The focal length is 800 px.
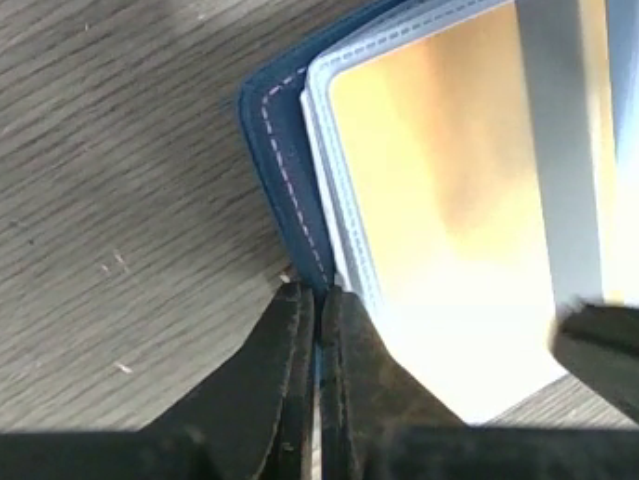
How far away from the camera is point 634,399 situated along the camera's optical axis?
0.11 metres

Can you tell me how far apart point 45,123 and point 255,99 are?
3.4 cm

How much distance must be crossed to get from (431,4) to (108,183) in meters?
0.06

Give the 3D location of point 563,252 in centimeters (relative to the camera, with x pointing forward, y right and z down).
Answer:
(16.6, 5.1, 0.2)

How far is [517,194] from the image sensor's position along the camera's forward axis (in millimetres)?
153

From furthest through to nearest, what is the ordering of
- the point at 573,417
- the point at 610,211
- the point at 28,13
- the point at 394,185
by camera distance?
the point at 573,417 > the point at 610,211 > the point at 394,185 > the point at 28,13

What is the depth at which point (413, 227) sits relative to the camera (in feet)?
0.48

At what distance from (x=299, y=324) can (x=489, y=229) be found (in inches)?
2.04

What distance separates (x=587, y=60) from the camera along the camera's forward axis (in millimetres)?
146

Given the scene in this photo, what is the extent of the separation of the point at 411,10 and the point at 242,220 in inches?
1.90

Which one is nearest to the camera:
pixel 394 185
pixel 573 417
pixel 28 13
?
pixel 28 13

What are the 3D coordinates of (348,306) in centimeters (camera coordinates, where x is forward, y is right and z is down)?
(13.0, 0.5, 1.1)

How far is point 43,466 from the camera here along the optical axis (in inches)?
1.32

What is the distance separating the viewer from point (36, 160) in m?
0.13

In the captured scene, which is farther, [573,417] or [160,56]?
[573,417]

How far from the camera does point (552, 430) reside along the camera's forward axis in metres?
0.03

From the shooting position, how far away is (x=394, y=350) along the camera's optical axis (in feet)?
0.53

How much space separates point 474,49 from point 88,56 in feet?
0.21

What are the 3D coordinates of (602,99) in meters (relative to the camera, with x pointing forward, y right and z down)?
(0.152, 0.054, -0.027)

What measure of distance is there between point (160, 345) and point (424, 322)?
52mm

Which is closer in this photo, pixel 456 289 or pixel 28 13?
pixel 28 13

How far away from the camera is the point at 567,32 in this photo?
141 mm
